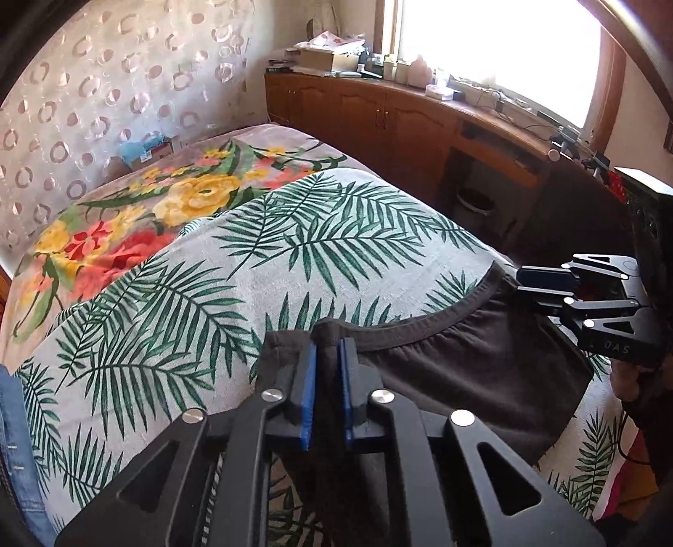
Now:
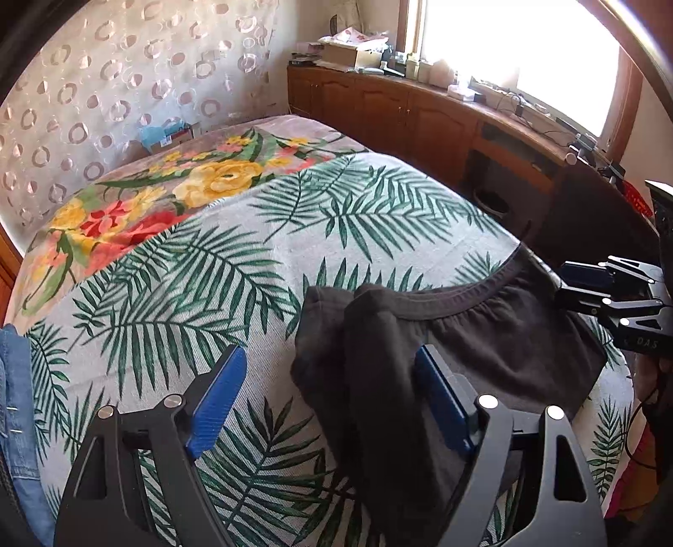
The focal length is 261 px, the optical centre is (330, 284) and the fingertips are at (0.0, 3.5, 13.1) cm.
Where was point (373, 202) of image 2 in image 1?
[340, 225]
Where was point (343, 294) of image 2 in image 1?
[302, 336]
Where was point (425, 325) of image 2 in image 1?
[380, 355]
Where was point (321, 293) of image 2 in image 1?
[278, 338]
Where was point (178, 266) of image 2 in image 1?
[148, 306]
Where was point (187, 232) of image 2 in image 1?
[155, 270]
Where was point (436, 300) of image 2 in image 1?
[396, 327]
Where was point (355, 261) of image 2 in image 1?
[318, 295]
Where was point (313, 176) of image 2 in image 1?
[279, 200]
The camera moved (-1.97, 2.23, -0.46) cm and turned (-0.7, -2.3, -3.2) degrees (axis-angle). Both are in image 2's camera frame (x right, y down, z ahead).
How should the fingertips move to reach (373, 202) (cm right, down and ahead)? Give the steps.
Match in image 1: (340, 225)
Lens distortion: too large to triangulate
Depth ≈ 23.8 cm
Right of the camera ≈ 4.1 cm
Down from the camera ≈ -7.8 cm
Offset = (right, down, depth) − fingertips = (4.1, -7.8, 23.8) − (0.0, 3.5, 13.1) = (4.1, -11.3, 10.7) cm
Between the fingers? no
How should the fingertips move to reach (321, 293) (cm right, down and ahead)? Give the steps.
Match in image 1: (278, 338)
Lens distortion: small
Without the rotation = (278, 338) rotated by (0.7, 2.3, 3.2) degrees = (286, 332)
Shift in y = 332 − 293 = 39 px
Pixels from centre = 332 − 284 = 48 px
Depth = (focal length × move down − pixels from centre × move ahead) / shift = (261 × 2.23 − 48 × (-0.46)) / 39 = (582.03 − (-22.08)) / 39 = 604.11 / 39 = 15.5 cm
Right of the camera = (x − centre x) × depth / focal length = (321 − 330) × 15.5 / 261 = -0.5 cm
Down from the camera = (y − centre y) × depth / focal length = (293 − 284) × 15.5 / 261 = 0.5 cm
Offset = (right, down, depth) − fingertips = (-0.5, 0.5, 15.5) − (0.0, 3.5, 13.1) = (-0.5, -3.0, 2.4) cm
Between the fingers? no
